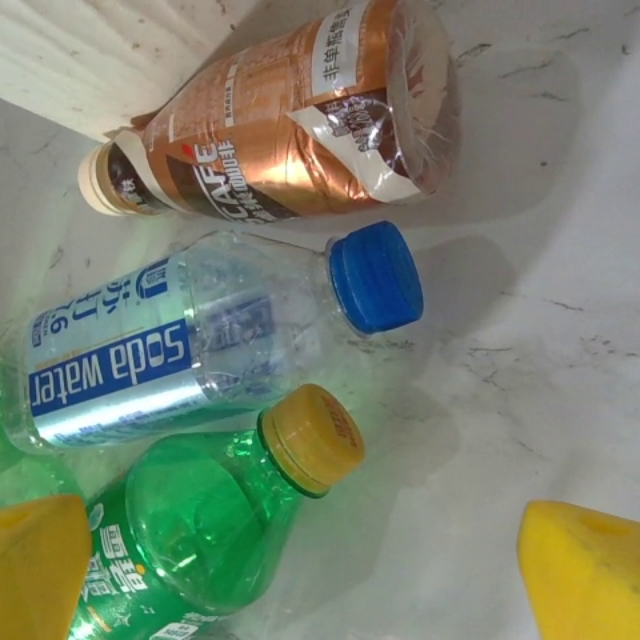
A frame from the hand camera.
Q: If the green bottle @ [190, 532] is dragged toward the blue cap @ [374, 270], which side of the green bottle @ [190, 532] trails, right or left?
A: left
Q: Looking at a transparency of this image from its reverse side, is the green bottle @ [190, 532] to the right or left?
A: right
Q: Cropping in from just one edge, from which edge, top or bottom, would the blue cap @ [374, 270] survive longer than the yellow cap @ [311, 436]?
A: bottom
